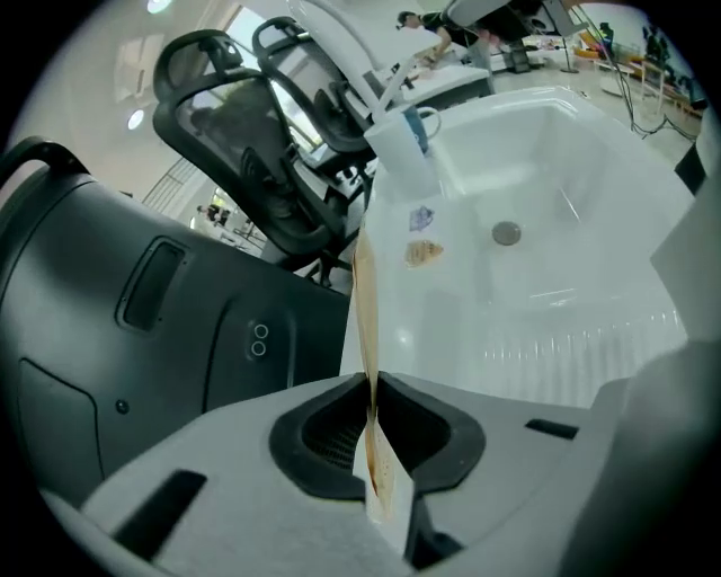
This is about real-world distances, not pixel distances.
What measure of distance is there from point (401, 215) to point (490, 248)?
18.3 centimetres

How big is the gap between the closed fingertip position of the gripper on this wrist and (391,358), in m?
0.07

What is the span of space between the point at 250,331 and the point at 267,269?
124 mm

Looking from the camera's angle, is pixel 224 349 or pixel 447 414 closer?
pixel 447 414

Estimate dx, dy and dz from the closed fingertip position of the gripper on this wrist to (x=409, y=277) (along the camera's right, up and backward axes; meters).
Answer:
(0.044, 0.067, -0.085)

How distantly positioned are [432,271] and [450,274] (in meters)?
0.02

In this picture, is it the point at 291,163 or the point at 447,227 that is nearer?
the point at 447,227

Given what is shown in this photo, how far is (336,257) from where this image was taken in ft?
3.01

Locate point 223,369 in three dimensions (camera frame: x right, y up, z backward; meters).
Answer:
(-0.182, -0.102, -0.170)

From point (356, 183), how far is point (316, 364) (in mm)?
1170

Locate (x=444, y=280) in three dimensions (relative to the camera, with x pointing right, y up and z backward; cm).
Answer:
(8.7, 1.1, -17.8)

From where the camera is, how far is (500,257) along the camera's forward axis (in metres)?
0.26

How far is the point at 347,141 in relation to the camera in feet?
2.13

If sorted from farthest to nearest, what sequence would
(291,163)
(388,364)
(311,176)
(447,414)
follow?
(311,176) > (291,163) > (388,364) > (447,414)

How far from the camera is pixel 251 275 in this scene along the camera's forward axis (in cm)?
25.3

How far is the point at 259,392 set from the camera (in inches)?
7.73

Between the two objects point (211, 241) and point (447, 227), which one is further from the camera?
point (211, 241)

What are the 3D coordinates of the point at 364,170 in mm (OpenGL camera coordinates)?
(-5, 781, -982)

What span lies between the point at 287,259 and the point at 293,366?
1.518 feet

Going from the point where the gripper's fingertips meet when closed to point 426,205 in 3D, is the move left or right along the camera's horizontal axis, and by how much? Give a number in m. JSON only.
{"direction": "right", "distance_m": 0.078}

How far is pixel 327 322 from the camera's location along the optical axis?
1.112ft

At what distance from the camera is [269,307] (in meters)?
0.26

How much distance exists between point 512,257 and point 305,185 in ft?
2.02

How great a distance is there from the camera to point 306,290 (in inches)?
13.35

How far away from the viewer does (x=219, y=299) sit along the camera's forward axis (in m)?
0.19

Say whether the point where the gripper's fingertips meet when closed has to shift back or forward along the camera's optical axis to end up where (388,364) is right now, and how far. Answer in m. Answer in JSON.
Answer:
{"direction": "forward", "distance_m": 0.060}

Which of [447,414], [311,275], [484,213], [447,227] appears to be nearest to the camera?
[447,414]
